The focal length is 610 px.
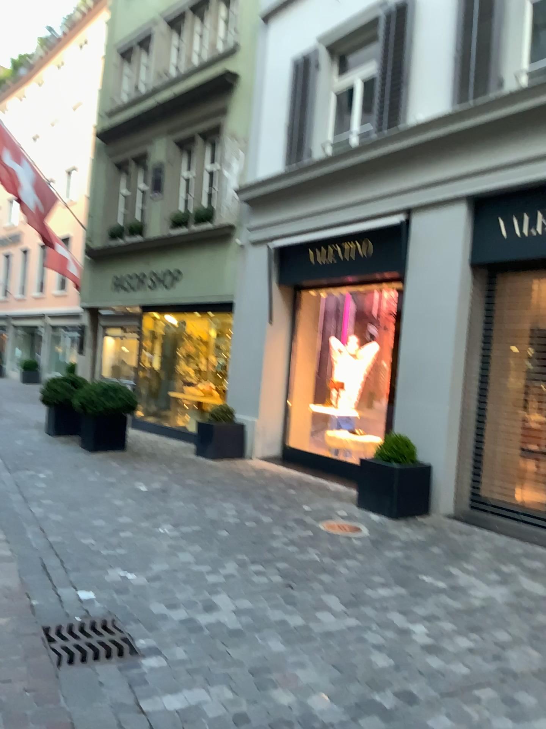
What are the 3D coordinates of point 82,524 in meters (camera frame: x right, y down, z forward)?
(-1.47, 1.29, 4.68)

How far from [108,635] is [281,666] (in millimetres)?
853

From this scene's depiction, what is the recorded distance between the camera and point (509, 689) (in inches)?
104

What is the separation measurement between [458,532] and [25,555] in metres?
3.29

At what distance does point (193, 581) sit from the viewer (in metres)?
3.65

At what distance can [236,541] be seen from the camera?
445 cm

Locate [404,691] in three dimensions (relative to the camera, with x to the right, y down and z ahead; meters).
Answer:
(0.55, 1.40, 2.54)

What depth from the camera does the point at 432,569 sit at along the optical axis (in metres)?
4.11

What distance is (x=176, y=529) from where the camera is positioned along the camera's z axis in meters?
4.64

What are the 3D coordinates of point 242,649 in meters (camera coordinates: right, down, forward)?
(-0.14, 1.37, 2.83)

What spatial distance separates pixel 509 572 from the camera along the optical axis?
4.11 meters

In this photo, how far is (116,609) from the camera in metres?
3.19

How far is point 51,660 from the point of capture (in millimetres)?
2625

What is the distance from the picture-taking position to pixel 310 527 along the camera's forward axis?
16.1ft
